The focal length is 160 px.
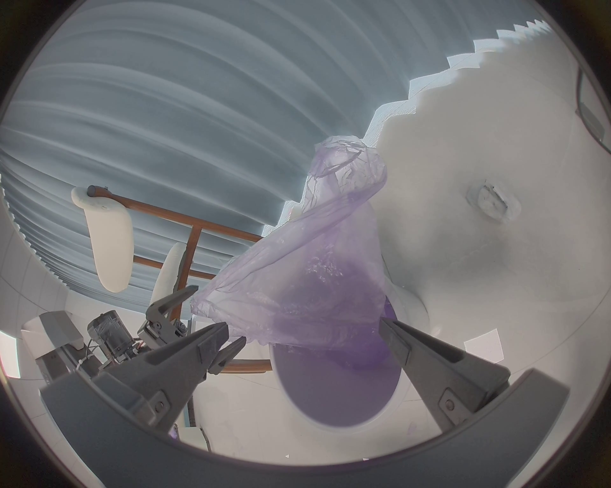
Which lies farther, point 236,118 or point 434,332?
point 236,118

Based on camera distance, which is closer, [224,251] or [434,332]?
[434,332]

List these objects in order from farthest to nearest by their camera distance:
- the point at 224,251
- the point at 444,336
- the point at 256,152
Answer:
the point at 224,251 → the point at 256,152 → the point at 444,336

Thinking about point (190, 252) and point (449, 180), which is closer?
point (449, 180)

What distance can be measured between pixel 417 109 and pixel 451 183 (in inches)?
13.08

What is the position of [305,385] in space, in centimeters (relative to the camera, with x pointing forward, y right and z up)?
(21.6, -0.1, -22.8)

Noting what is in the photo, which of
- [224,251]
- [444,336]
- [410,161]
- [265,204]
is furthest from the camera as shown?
[224,251]

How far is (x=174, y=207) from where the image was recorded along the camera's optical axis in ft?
2.118

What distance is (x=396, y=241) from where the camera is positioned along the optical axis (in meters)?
0.380

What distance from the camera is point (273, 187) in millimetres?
667

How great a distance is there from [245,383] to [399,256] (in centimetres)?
92.9

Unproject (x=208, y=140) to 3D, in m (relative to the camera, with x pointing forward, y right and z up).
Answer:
(0.469, -0.337, 0.364)

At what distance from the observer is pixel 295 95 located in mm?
424

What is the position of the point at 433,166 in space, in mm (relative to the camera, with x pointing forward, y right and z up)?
(335, 329, 199)

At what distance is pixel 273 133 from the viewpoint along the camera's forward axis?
0.469 meters

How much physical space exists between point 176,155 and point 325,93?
59.7cm

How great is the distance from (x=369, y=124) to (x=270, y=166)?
1.373 feet

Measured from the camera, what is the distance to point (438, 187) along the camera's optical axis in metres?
0.318

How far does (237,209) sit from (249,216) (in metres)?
0.072

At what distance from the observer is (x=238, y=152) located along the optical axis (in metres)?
0.545

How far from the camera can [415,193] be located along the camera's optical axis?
0.365 metres

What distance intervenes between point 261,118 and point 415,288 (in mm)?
629

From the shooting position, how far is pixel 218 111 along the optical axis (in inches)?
14.45
